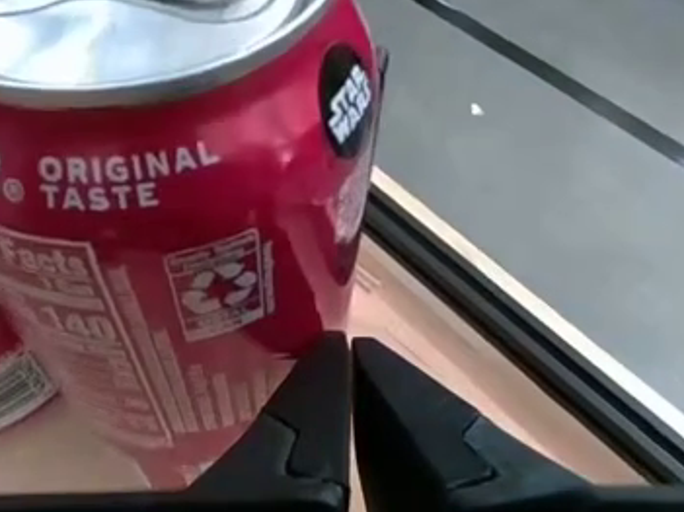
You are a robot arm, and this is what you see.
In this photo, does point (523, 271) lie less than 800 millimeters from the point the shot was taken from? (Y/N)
N
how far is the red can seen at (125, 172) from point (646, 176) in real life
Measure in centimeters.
177 centimeters
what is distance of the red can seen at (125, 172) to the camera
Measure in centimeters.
7 centimeters
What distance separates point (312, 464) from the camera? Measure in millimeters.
62 millimeters
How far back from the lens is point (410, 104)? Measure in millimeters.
1762 millimeters
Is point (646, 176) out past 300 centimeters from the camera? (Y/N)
N
